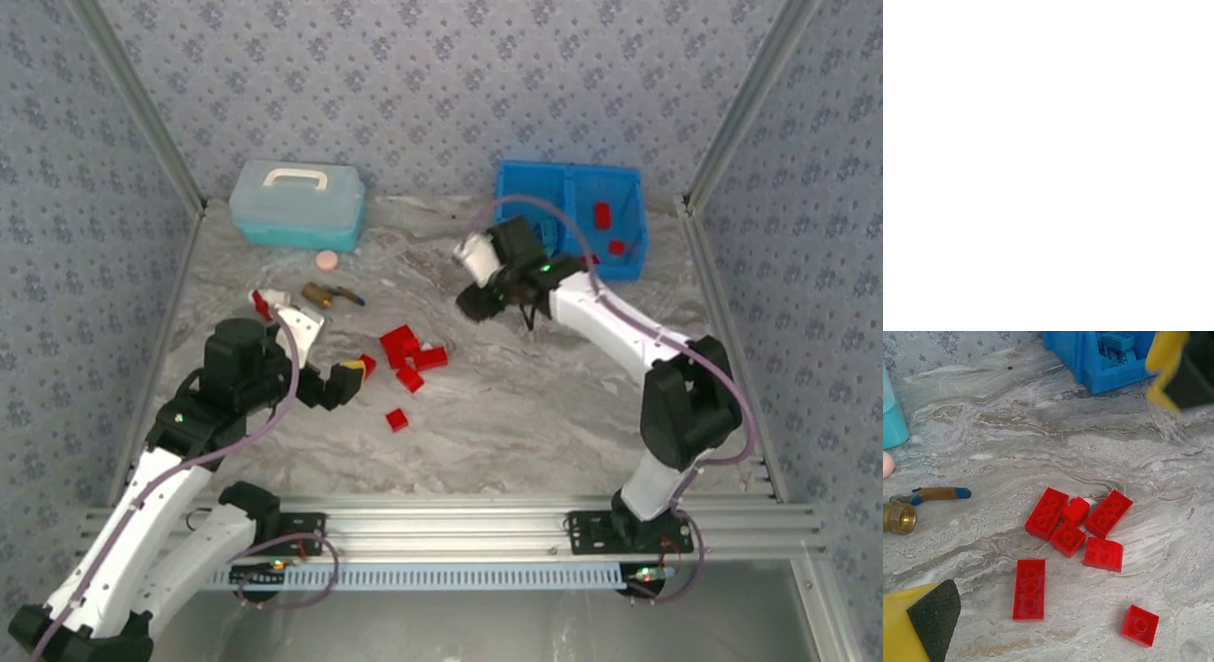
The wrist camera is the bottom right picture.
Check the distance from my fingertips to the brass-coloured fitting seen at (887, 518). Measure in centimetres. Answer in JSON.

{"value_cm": 32.0}

